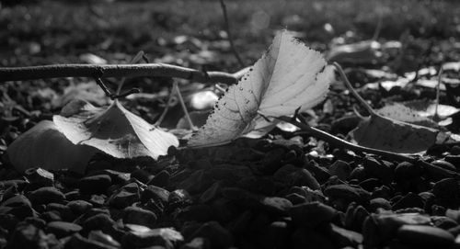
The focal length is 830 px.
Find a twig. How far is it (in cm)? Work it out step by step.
Pixel: (345, 143)
Opposite edges: (277, 118), (413, 162)
Apparent size = sqrt((413 - 277)^2 + (162 - 118)^2) = 143 px
Physical size ≈ 6.5 cm
Depth = focal length * physical size / apparent size = 830 * 6.5 / 143 = 37.7 cm
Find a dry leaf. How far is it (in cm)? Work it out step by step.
Pixel: (268, 92)
Opposite edges: (190, 145), (319, 55)
Apparent size = sqrt((319 - 190)^2 + (145 - 55)^2) = 157 px
Physical size ≈ 6.5 cm
Depth = focal length * physical size / apparent size = 830 * 6.5 / 157 = 34.4 cm
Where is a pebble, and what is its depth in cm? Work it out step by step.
Pixel: (425, 236)
Opposite edges: (397, 232), (454, 241)
Apparent size = sqrt((454 - 397)^2 + (241 - 232)^2) = 58 px
Physical size ≈ 2.0 cm
Depth = focal length * physical size / apparent size = 830 * 2.0 / 58 = 28.6 cm
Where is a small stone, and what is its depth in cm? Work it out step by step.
Pixel: (312, 214)
Opposite edges: (291, 215), (337, 213)
Apparent size = sqrt((337 - 291)^2 + (215 - 213)^2) = 46 px
Physical size ≈ 1.7 cm
Depth = focal length * physical size / apparent size = 830 * 1.7 / 46 = 30.7 cm
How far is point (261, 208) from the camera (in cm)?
31.5
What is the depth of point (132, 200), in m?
0.343
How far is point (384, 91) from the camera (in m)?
0.507
